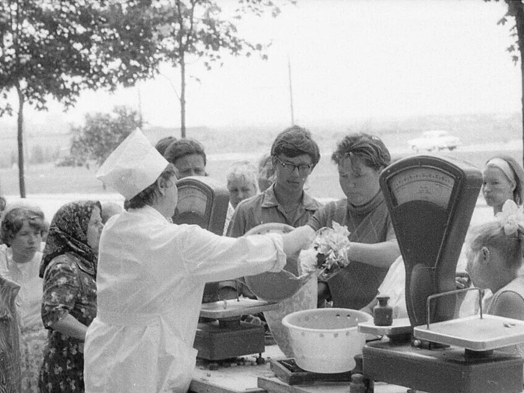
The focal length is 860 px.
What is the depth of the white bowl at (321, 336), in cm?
255.1
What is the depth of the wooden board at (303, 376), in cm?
258.4
